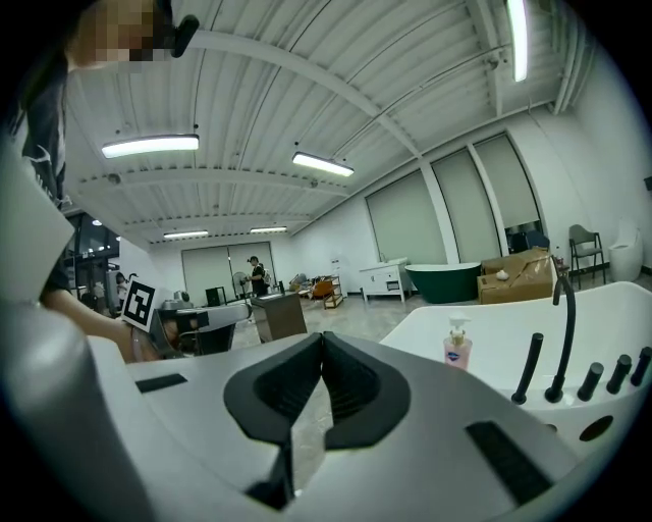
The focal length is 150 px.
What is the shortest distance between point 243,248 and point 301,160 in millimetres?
4260

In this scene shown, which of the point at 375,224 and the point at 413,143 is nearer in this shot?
the point at 413,143

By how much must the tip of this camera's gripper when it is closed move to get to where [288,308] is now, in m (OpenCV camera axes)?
(-0.443, 0.596, 1.804)

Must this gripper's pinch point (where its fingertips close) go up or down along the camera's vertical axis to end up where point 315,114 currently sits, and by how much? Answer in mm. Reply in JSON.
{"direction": "up", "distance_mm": 2021}

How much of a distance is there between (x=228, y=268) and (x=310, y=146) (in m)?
4.778

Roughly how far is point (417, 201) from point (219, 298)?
258.39 inches

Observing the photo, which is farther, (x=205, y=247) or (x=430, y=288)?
(x=205, y=247)

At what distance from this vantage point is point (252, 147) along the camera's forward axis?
6.497ft

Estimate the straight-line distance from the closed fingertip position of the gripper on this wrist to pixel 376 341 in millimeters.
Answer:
2028

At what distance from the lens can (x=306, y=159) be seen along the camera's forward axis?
2139 mm

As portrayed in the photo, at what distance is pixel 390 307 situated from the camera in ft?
9.276

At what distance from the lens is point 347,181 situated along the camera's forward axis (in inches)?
149.19

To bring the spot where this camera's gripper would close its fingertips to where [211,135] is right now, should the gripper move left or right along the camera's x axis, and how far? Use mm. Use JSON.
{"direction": "left", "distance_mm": 1521}

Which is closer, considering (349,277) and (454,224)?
(454,224)

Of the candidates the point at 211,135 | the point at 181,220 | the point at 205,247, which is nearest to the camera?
the point at 211,135

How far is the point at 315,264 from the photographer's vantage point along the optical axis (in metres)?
5.968

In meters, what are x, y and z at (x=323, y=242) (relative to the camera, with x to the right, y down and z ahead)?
(-0.011, -0.568, 5.477)

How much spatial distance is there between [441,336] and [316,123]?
8.977 ft

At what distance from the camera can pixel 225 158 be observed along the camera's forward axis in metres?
2.015

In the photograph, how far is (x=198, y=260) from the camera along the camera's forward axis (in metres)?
4.464

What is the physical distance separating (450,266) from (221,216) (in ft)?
18.678

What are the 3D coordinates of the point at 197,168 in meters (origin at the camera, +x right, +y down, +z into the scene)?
(-2.129, -1.503, 1.943)

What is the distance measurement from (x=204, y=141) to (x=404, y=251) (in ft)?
14.128

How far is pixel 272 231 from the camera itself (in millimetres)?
5309

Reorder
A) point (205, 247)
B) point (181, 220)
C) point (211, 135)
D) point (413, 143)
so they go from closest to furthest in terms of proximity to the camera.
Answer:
point (211, 135), point (413, 143), point (181, 220), point (205, 247)

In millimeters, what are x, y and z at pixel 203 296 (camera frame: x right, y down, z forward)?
(-4120, 1306, 4421)

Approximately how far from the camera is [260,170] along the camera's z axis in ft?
8.572
